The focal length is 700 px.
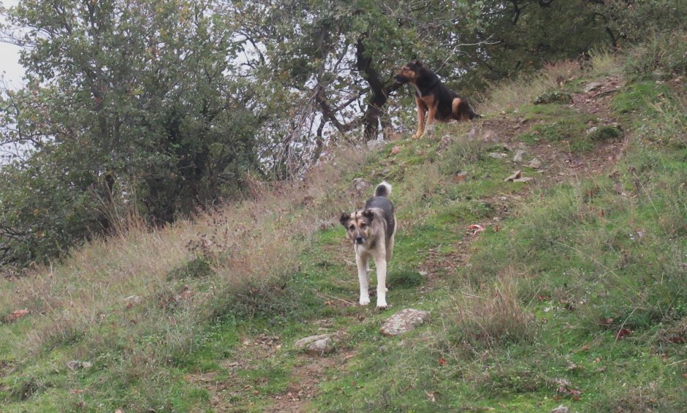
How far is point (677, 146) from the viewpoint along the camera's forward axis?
34.8ft

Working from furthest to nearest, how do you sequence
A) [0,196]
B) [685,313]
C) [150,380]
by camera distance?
[0,196]
[150,380]
[685,313]

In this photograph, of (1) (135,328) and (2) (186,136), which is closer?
(1) (135,328)

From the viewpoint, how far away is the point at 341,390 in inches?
252

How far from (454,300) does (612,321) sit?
146 cm

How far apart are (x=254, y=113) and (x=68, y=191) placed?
17.3 feet

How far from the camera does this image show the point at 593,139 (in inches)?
525

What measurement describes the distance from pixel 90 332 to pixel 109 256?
15.5 ft

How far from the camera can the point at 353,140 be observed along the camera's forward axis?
17547mm

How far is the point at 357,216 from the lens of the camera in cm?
871

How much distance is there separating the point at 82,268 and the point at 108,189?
13.8 feet

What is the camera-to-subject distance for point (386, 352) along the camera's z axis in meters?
6.87

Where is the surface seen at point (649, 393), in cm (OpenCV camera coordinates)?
(213, 131, 489)

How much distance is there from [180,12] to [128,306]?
10934 millimetres

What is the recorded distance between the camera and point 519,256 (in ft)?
28.0

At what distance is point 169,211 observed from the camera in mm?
18109

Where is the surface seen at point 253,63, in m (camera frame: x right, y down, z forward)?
(-2.55, -4.03, 19.80)

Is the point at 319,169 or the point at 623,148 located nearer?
the point at 623,148

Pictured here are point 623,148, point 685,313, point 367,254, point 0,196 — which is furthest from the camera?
point 0,196

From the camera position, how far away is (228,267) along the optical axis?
8.78 meters

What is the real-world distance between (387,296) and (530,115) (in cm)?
781

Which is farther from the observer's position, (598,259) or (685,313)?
(598,259)

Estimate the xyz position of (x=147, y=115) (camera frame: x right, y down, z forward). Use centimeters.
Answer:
(-454, -212, 1628)
